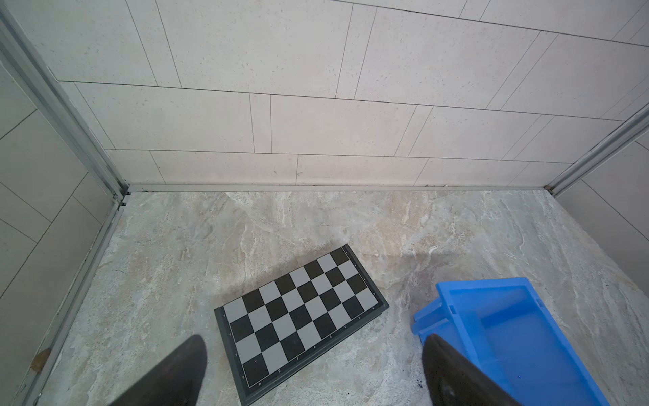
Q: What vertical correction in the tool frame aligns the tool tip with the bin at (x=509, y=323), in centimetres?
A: 22.2 cm down
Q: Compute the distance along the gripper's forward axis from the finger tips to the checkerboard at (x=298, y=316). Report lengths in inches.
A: 7.0 in
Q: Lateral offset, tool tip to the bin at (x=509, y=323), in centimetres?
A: 31.1 cm to the right
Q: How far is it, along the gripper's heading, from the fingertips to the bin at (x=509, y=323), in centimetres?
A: 18.3 cm
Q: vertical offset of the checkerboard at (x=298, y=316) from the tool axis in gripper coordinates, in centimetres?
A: 19.7 cm down
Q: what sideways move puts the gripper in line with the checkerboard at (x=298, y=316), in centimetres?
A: 2.3 cm to the left
